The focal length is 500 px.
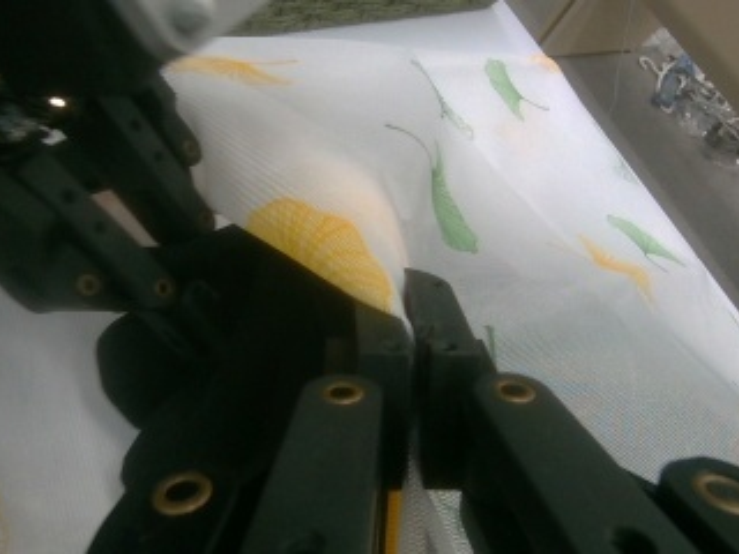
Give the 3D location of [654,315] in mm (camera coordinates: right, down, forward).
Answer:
(178, 24, 319)

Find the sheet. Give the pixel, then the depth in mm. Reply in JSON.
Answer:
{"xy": [555, 231], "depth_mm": 324}

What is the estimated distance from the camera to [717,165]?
4.820ft

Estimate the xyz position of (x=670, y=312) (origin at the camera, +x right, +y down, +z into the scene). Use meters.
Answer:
(0.194, 0.023, 0.329)

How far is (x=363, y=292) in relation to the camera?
97 mm

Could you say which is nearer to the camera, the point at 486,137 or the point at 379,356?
the point at 379,356

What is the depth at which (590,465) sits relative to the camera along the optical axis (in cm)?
5.7

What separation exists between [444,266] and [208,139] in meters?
0.167

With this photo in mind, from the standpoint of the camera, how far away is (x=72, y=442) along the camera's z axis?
0.579 feet

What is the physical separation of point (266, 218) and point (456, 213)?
19.8 centimetres

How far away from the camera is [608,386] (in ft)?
0.890

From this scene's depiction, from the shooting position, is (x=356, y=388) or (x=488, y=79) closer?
(x=356, y=388)

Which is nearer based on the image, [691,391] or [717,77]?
[691,391]

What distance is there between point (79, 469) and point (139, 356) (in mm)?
74

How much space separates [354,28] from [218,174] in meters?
0.260

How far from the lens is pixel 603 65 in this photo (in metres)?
1.484

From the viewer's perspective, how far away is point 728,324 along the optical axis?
345 mm

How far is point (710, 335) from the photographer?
332mm
